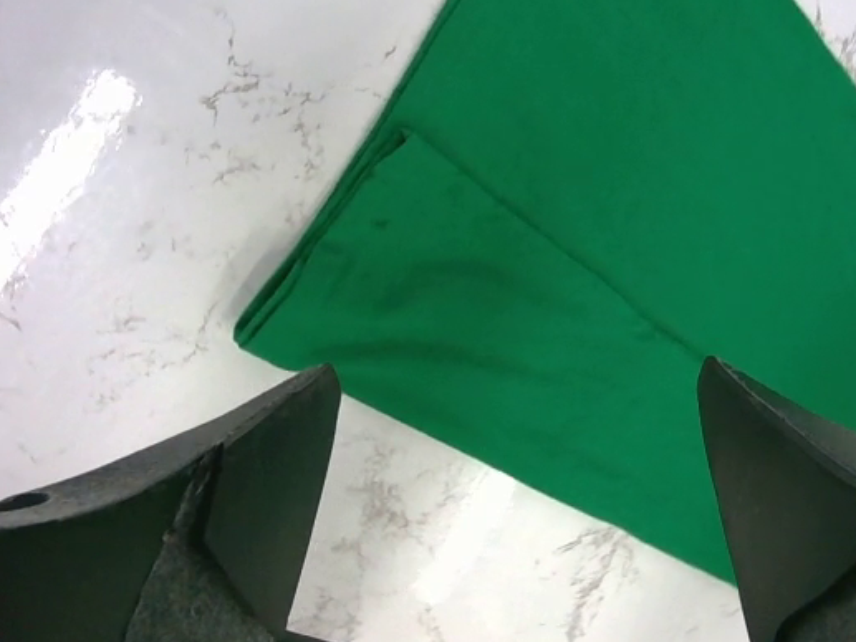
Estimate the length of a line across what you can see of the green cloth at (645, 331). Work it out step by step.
True size ≈ 31.5 cm
Edges: (544, 490), (825, 50)
Size in pixels = √((825 - 544)² + (490 - 50)²) = 522 px
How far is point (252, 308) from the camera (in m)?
0.276
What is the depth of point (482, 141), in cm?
30.8
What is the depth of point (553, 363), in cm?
35.4
